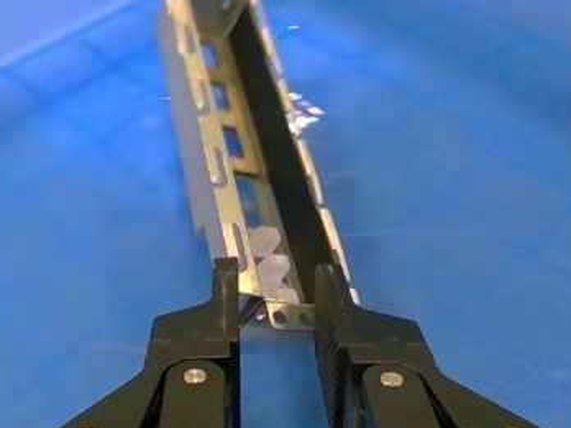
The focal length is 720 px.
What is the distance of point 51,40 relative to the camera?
10.93 inches

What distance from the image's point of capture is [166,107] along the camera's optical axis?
255 millimetres

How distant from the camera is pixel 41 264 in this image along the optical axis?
0.21 metres

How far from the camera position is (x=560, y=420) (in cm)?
18.0

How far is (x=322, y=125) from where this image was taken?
0.25 m

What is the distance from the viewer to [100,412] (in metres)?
0.11

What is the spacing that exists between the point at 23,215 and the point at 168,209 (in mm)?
45

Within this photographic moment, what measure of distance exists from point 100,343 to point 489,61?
177 mm

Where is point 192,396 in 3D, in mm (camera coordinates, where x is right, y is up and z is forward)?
(-15, -29, 112)

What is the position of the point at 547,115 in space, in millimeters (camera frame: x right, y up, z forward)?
(89, 33, 256)

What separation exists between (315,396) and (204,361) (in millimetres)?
67

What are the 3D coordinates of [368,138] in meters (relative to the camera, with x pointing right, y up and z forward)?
(0.027, 0.025, 0.247)

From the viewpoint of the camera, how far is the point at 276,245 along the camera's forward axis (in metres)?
0.19

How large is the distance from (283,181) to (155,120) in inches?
2.77

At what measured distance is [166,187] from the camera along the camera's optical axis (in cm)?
22.9

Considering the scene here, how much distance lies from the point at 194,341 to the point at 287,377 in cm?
6.0

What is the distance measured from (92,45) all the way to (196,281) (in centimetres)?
12.0

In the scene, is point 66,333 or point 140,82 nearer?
point 66,333

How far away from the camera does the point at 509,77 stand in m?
0.27
